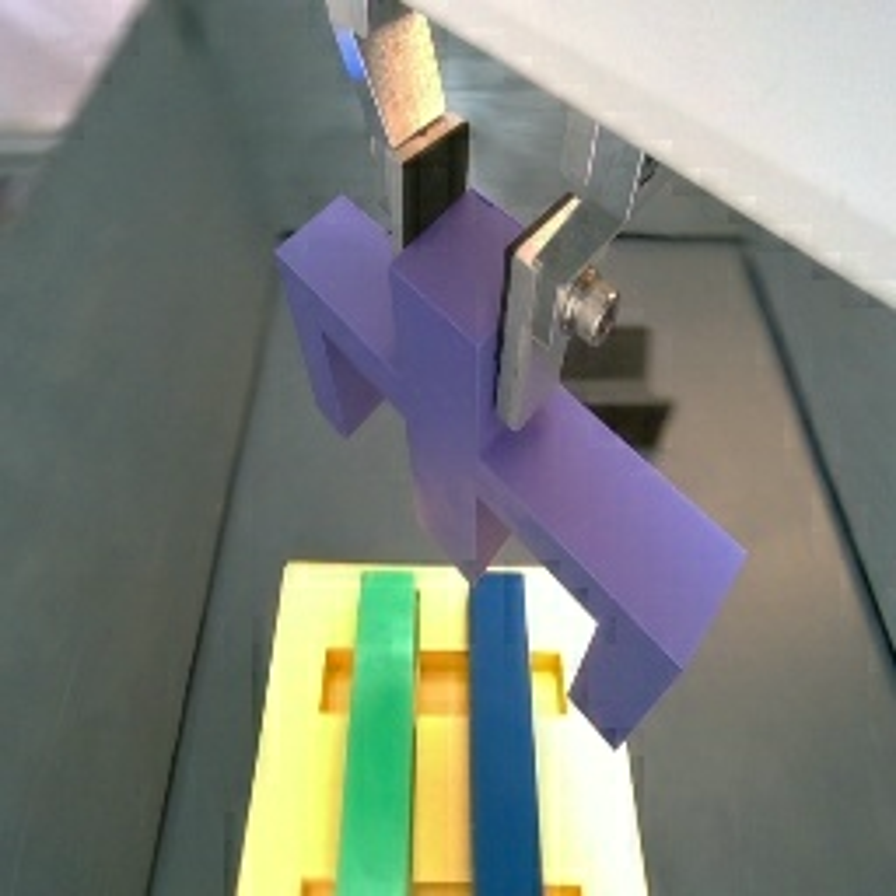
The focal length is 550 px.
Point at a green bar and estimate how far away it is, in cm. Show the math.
Position in the image: (379, 799)
Opposite edges: (347, 734), (410, 735)
Size in pixels = sqrt((410 - 347)^2 + (735 - 734)^2) = 63 px
True size ≈ 3.7 cm
Depth = focal length * true size / size in pixels = 550 * 3.7 / 63 = 32.3 cm
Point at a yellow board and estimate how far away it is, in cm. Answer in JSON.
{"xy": [589, 820], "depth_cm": 32.0}
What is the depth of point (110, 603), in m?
0.38
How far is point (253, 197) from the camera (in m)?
0.62
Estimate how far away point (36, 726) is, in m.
0.33
